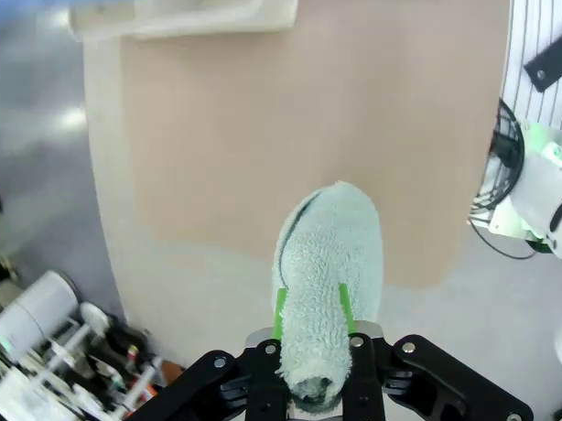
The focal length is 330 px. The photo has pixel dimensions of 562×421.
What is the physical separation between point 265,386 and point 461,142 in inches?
17.32

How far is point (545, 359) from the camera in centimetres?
146.8

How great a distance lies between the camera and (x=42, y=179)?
198.4 centimetres

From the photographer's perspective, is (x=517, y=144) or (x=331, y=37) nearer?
(x=331, y=37)

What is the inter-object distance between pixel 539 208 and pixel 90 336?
294.8 centimetres

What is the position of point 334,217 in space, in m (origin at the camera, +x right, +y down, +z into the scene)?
(0.031, 0.004, 0.188)

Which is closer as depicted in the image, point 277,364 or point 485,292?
point 277,364

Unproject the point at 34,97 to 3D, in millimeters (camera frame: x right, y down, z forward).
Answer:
(-1647, -763, 1688)

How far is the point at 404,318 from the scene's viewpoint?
1594 mm

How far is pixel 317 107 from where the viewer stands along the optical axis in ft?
1.470

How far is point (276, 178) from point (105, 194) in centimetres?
168.2

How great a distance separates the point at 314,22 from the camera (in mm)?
395

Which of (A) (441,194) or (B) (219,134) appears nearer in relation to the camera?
(A) (441,194)

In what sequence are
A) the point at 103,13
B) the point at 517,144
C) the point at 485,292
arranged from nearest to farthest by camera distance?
the point at 103,13, the point at 517,144, the point at 485,292

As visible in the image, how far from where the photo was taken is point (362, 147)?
45.6 centimetres

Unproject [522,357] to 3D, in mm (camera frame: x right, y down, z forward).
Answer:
(1487, 897, 1506)

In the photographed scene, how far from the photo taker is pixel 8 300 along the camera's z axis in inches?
123.17

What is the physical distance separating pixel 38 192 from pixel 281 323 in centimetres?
268.4

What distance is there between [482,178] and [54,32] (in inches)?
86.70

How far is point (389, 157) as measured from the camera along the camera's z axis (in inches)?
17.80

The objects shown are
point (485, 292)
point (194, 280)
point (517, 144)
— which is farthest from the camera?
point (194, 280)

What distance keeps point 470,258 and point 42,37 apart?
2.708 m

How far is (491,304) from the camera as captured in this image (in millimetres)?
1424
